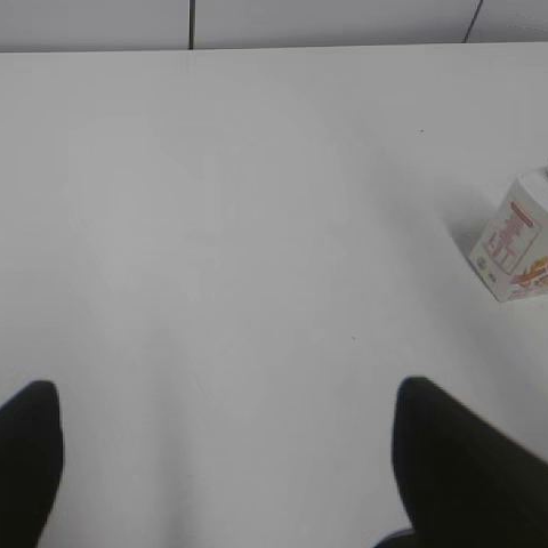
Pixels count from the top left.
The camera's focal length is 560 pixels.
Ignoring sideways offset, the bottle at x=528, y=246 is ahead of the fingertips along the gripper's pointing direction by 22.0 cm.
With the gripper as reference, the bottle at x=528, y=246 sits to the right.
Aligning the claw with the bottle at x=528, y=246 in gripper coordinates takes 18.3 cm to the right and 4.0 cm down.
